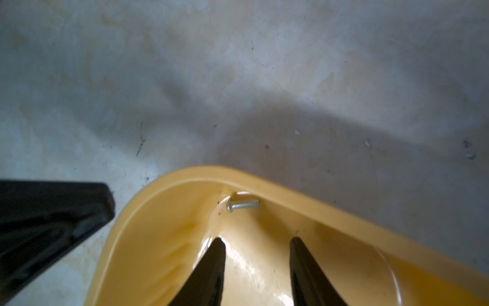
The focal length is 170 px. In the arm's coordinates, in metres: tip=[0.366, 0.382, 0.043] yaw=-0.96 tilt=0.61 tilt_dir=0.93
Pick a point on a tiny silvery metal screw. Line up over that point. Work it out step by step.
Tiny silvery metal screw: at (245, 203)
Where the gripper would land: (261, 233)
Offset right in the image: about -0.011 m
Offset up in the image: about 0.019 m
Image right, in the arm's axes = (cos(yaw), sin(yaw)) = (cos(-0.96), sin(-0.96)) = (0.574, -0.819)
Image up, in the arm's axes = (-sin(yaw), cos(yaw)) = (0.819, 0.574)
Move = offset right * image right + offset up * image up = -0.011 * (0.574, -0.819) + 0.019 * (0.819, 0.574) = (0.009, 0.020) m
Target = tip + move = (0.366, 0.382) + (0.009, 0.020) = (0.375, 0.402) m
Distance to move = sqrt(0.009^2 + 0.020^2) = 0.022 m
Lined up already (within 0.02 m)? 0.022 >= 0.02, so no
